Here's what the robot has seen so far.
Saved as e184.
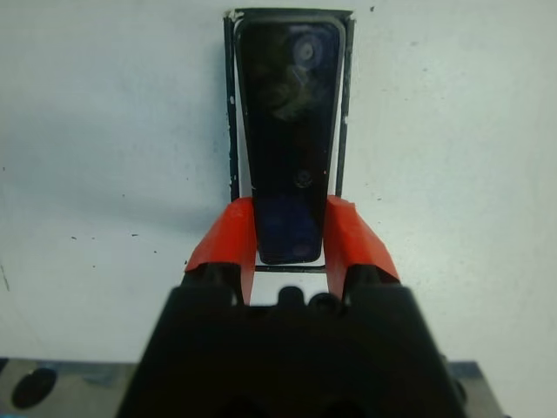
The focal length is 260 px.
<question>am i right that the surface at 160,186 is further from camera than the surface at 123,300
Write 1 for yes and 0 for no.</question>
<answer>0</answer>
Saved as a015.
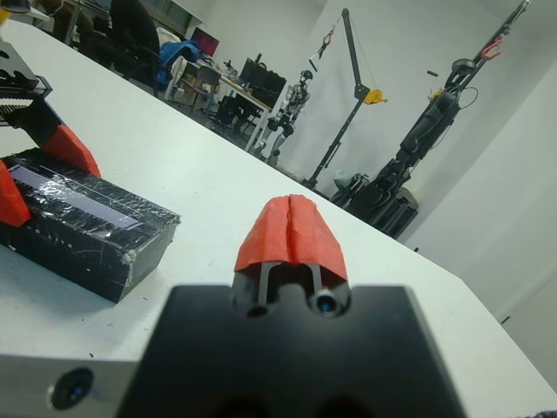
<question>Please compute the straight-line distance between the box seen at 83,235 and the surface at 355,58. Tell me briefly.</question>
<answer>Roughly 3295 mm in a straight line.</answer>
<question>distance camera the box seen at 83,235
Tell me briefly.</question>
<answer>142 mm or so.</answer>
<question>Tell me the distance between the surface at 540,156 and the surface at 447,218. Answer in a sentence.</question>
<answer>They're about 848 mm apart.</answer>
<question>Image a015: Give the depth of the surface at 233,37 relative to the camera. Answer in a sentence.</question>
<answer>The camera is 3577 mm from the surface at 233,37.</answer>
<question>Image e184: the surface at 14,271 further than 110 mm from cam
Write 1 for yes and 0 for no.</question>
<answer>1</answer>
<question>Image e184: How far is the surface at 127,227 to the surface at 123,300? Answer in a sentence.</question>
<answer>The distance is about 49 mm.</answer>
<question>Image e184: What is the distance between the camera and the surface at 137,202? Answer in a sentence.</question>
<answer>It's roughly 146 mm from the lens.</answer>
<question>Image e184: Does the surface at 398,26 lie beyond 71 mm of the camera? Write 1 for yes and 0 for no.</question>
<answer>1</answer>
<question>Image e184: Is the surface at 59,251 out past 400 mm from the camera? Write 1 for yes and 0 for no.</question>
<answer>0</answer>
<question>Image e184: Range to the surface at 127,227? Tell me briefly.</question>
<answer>151 mm or so.</answer>
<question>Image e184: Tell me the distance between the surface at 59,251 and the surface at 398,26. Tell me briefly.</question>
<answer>About 224 mm apart.</answer>
